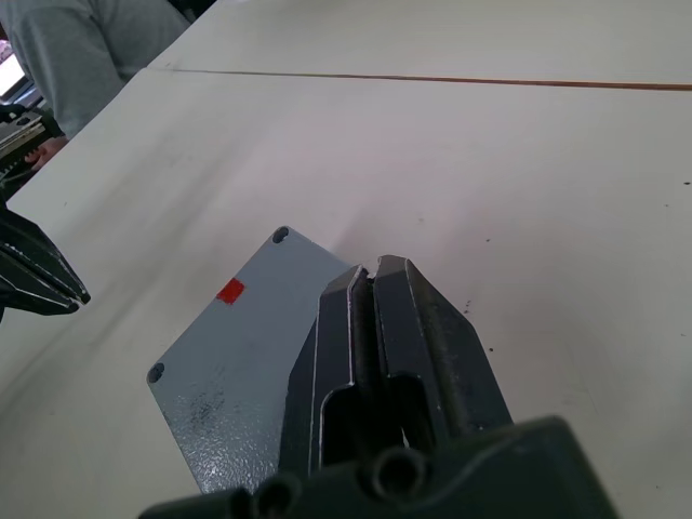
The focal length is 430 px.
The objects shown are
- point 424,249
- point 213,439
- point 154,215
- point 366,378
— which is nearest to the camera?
point 366,378

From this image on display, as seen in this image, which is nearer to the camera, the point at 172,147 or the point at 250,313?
the point at 250,313

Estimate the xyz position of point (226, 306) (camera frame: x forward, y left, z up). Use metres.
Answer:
(0.144, 0.041, -0.017)

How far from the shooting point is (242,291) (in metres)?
0.146

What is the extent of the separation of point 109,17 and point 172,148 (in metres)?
0.789

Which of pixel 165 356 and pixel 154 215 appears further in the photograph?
pixel 154 215

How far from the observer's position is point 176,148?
13.20 inches

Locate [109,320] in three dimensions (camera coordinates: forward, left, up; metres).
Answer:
(0.227, 0.128, -0.034)

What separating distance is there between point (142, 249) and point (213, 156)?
0.091 metres

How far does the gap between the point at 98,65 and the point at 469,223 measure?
996mm

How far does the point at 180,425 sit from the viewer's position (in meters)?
0.120

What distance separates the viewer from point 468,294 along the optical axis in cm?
17.1

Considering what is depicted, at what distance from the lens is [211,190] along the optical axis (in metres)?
0.280

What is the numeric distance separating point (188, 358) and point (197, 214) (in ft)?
0.490

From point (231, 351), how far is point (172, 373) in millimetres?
23

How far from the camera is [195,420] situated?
0.119m

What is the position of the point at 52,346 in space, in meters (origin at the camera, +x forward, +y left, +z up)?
(0.227, 0.159, -0.049)

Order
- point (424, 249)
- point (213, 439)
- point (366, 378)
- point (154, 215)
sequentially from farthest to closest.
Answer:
point (154, 215) > point (424, 249) > point (213, 439) > point (366, 378)

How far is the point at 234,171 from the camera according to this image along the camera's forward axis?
287 millimetres

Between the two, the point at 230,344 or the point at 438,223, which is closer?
the point at 230,344

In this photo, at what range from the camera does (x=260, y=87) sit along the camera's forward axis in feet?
1.182

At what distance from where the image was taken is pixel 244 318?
13.7 cm
